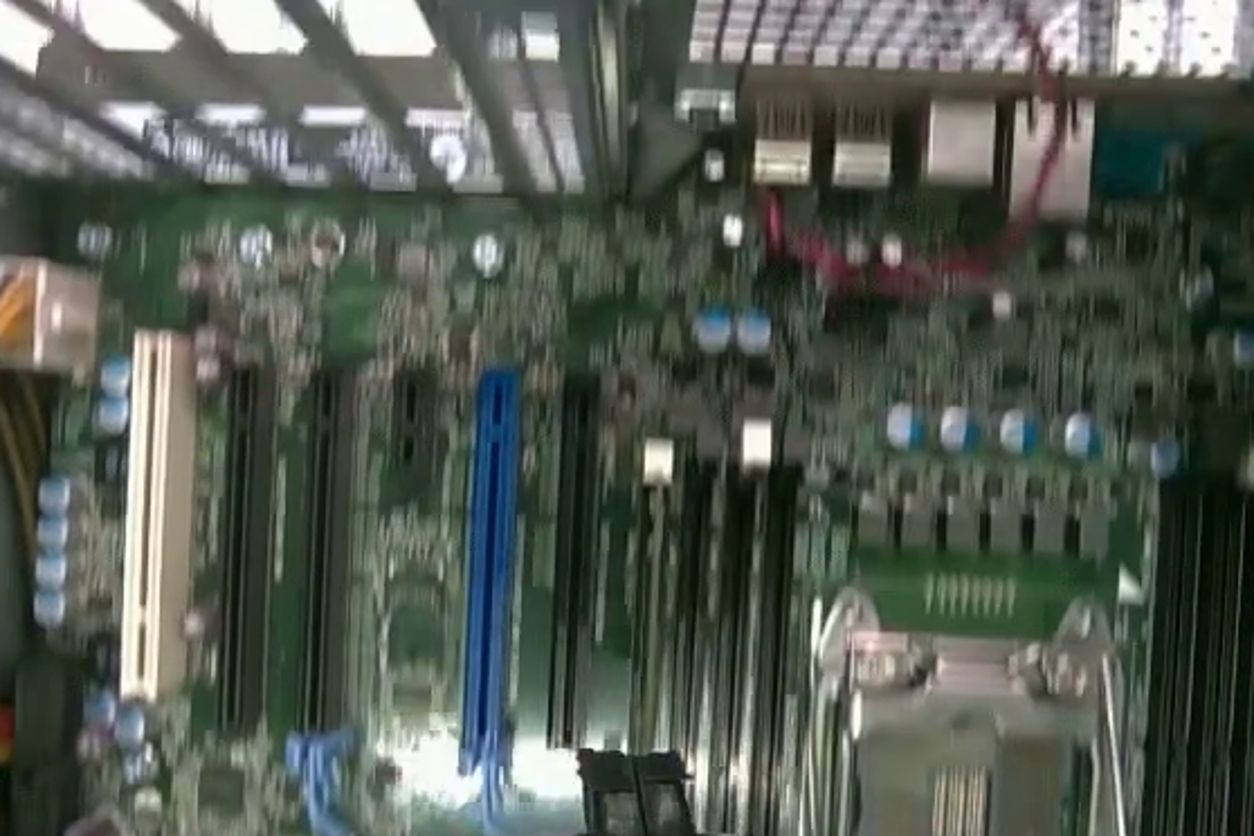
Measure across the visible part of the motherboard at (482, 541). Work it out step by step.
Real span ≈ 27.2 cm
Edges: (41, 555), (1155, 520)
Span in the image = √((1155 − 41)² + (555 − 520)²) = 1115 px
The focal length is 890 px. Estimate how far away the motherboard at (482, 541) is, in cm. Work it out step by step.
Depth = focal length × real span ÷ span in the image = 890 × 27.2 ÷ 1115 = 21.7 cm
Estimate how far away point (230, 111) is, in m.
0.17
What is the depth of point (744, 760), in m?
0.21
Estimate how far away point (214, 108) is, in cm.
16.7
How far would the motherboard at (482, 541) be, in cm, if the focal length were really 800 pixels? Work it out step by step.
Depth = focal length × real span ÷ span in the image = 800 × 27.2 ÷ 1115 = 19.5 cm
